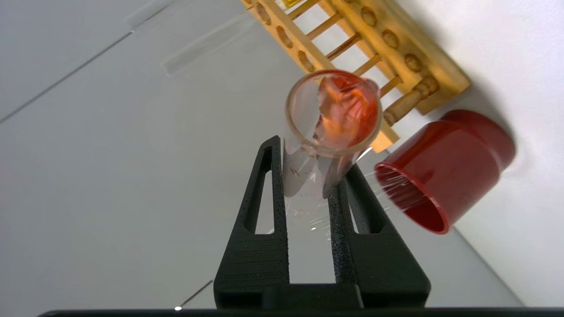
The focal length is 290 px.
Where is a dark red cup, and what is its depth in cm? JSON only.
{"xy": [437, 174], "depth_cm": 22.5}
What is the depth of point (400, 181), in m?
0.285
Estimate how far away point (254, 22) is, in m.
0.481
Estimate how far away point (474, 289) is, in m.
0.421
